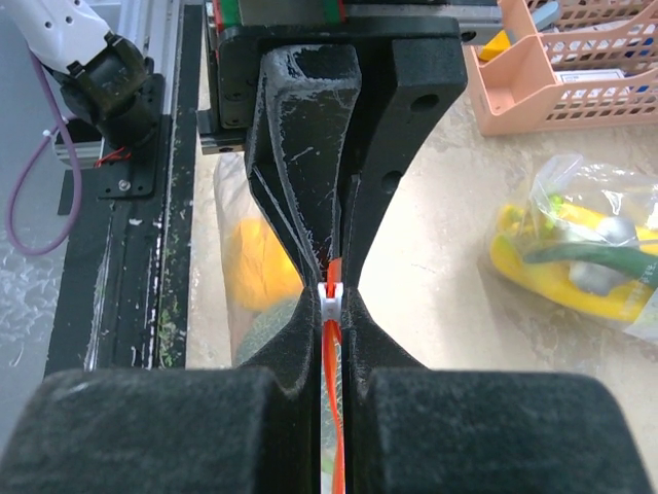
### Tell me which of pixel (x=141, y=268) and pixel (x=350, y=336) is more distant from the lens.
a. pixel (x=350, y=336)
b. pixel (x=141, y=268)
b

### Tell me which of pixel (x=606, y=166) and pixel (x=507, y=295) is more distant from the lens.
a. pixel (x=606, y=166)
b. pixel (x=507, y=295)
b

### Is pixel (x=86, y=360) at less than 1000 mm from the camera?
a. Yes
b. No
a

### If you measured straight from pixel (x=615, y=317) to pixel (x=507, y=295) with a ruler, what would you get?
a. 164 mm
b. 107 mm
b

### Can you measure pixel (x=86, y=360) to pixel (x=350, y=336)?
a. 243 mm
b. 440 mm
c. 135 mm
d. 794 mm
b

